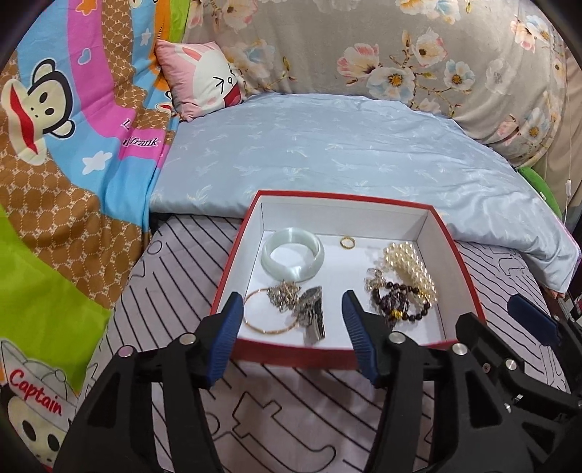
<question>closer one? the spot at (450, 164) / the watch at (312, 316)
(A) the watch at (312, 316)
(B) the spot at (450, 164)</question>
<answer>A</answer>
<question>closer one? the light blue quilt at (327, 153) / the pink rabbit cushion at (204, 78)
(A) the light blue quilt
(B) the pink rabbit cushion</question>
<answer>A</answer>
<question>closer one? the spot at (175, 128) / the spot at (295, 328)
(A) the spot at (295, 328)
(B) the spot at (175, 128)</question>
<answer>A</answer>
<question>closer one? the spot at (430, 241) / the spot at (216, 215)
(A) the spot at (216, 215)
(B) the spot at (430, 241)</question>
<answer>B</answer>
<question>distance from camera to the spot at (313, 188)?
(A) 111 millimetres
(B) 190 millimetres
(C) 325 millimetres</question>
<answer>C</answer>
